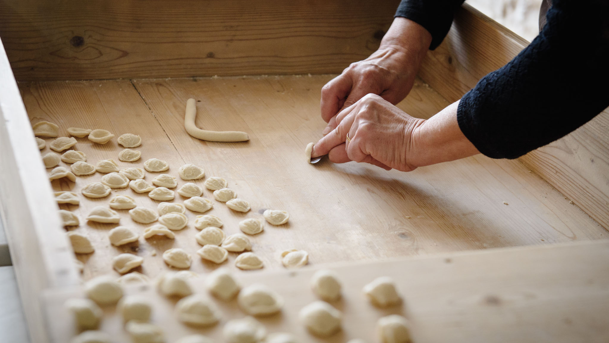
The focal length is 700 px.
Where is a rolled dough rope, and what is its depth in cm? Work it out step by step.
Pixel: (208, 133)
Edge pixels: (184, 116), (248, 140)
Size in the image = √((248 - 184)² + (140 - 116)²) = 68 px
Real size ≈ 8.5 cm
Depth = focal length · real size / size in the image = 700 · 8.5 / 68 = 87.5 cm
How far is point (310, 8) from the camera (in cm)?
104.3
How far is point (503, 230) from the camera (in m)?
0.77
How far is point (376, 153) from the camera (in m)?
0.82
